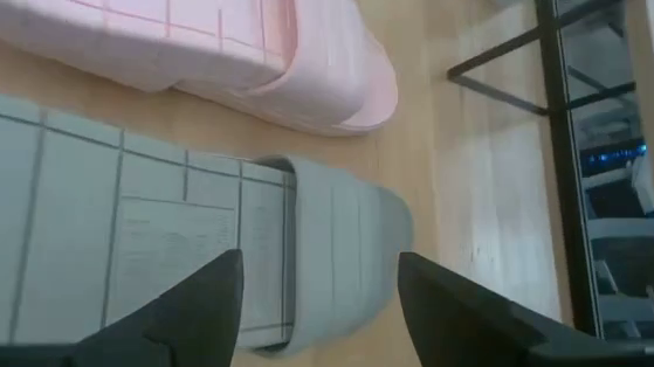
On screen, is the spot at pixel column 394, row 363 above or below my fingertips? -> Below.
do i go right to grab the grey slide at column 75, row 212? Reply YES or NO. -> NO.
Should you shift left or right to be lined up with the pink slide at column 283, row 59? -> left
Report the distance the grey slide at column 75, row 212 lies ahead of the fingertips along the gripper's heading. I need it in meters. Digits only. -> 0.024
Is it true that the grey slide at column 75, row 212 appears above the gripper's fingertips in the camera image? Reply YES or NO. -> YES.
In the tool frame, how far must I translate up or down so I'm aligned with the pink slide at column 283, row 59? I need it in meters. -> 0.061 up
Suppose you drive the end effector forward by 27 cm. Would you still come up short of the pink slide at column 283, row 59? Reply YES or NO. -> NO.
